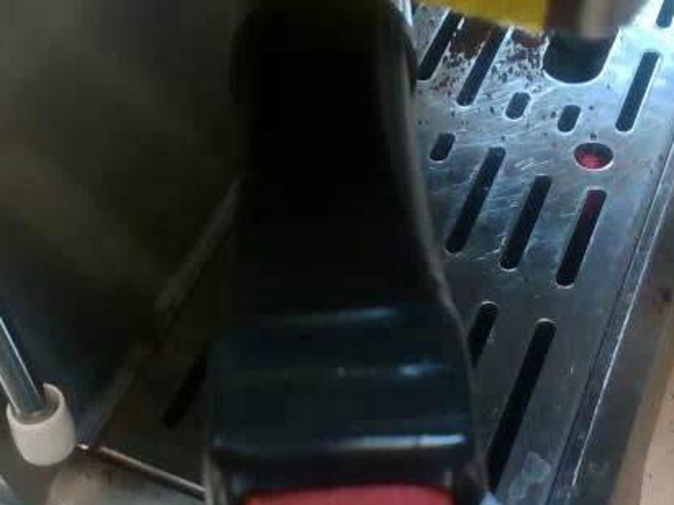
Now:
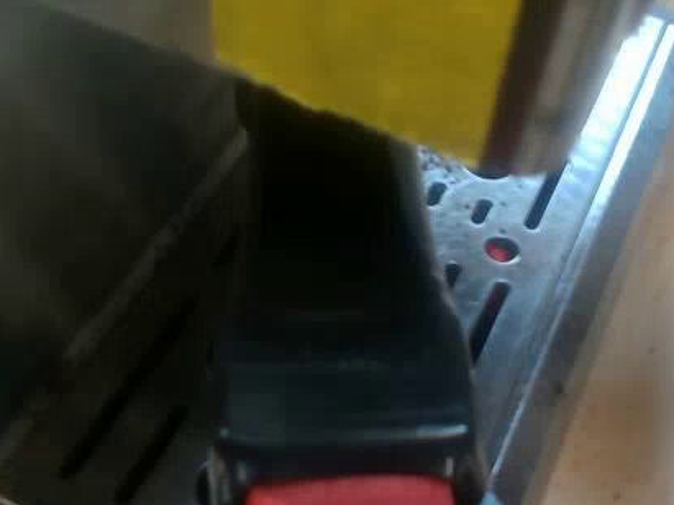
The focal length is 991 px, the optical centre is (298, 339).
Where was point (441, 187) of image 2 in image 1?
[524, 98]
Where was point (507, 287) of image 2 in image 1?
[603, 195]
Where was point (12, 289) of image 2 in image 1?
[97, 245]
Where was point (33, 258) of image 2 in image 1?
[115, 212]
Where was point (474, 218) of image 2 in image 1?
[562, 126]
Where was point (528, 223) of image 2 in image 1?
[621, 125]
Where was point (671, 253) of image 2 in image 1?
out of view
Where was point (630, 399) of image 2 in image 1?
out of view
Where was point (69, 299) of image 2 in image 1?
[155, 251]
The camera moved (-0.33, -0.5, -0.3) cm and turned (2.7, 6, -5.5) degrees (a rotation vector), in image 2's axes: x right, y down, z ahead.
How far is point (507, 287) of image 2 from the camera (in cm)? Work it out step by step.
Same point in image 1: (603, 195)
Lens distortion: small
Without the rotation = (603, 195) rotated by (-2.7, -6, 5.5) degrees = (501, 270)
Disparity in y = 270 - 287 = -17 px
Pixels from centre = 270 - 339 = -69 px
Depth = (focal length · move down - pixels from centre · move ahead) / disparity = (991 · (-0.5) - (-69) · (-0.3)) / (-17) = (-495.5 - 20.7) / (-17) = -516.2 / (-17) = 30.4 cm
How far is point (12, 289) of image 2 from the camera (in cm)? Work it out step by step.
Same point in image 1: (97, 245)
Lens distortion: small
Without the rotation = (97, 245) rotated by (-2.7, -6, 5.5) degrees = (-5, 266)
Disparity in y = 266 - 289 = -23 px
Pixels from centre = 266 - 339 = -73 px
Depth = (focal length · move down - pixels from centre · move ahead) / disparity = (991 · (-0.5) - (-73) · (-0.3)) / (-23) = (-495.5 - 21.9) / (-23) = -517.4 / (-23) = 22.5 cm
